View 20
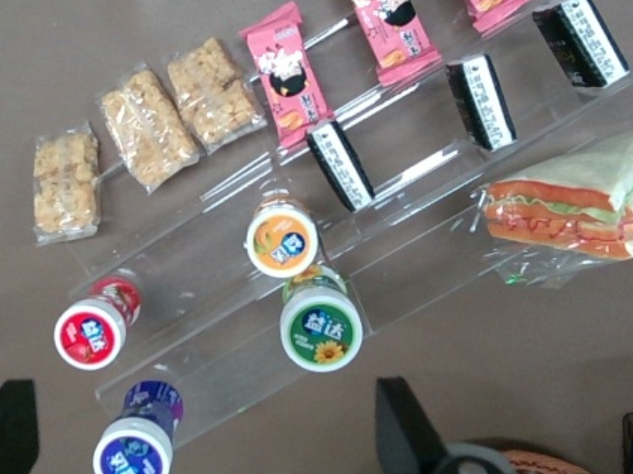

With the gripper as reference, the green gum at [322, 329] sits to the right.
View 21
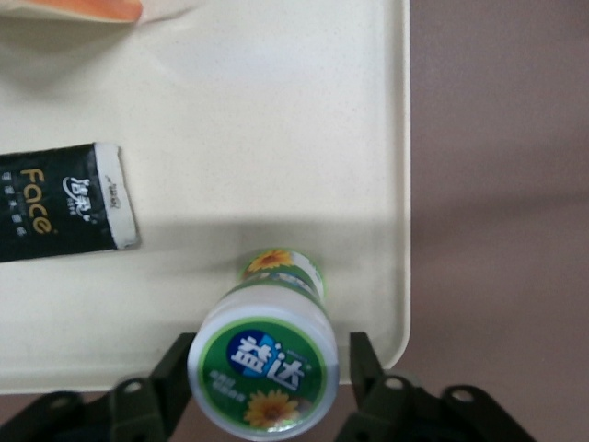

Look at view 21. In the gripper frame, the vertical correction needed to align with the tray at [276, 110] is 4 in up.
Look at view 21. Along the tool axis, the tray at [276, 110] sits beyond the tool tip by 2 in.
